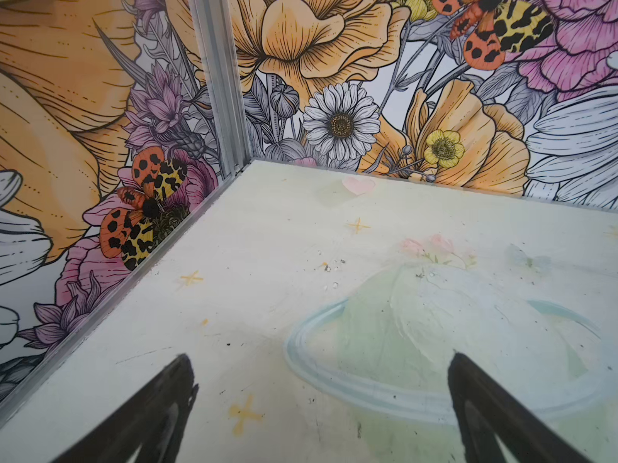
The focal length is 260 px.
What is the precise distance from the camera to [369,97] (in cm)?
39.0

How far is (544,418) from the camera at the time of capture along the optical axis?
175mm

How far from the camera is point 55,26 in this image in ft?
0.728

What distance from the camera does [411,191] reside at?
38.6cm

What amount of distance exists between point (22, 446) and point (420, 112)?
1.640ft

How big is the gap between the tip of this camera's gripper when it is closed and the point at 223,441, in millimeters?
126

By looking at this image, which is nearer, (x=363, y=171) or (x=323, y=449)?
(x=323, y=449)

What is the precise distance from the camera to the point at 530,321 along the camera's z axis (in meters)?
0.227

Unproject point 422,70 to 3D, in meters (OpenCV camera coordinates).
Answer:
(0.160, -0.211, 0.348)

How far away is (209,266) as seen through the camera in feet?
0.938

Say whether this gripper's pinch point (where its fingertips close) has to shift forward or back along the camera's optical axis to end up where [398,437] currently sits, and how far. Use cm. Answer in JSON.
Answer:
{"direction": "forward", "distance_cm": 7.6}

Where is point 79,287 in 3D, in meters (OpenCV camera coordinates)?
(-0.235, 0.054, 0.284)

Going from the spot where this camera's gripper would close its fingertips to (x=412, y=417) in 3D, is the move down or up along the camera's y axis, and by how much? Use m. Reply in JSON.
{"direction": "down", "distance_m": 0.072}

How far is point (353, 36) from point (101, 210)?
371 mm

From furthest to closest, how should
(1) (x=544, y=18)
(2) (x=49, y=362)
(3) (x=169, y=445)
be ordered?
(1) (x=544, y=18) → (2) (x=49, y=362) → (3) (x=169, y=445)

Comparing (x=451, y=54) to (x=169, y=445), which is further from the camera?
(x=451, y=54)

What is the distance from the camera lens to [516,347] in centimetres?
21.1

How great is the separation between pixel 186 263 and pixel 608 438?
366mm

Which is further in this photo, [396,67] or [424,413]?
[396,67]

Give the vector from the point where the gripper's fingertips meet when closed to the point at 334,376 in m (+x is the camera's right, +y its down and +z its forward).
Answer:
(0.016, 0.055, 0.105)

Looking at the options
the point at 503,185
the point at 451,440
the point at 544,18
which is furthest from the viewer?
the point at 503,185

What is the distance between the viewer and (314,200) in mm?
374

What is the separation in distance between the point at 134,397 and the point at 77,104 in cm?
28.2

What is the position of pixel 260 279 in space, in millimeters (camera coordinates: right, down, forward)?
(-49, 45, 271)

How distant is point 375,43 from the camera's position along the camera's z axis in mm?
347

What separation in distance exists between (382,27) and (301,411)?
0.414m

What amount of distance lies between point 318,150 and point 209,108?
7.48 inches
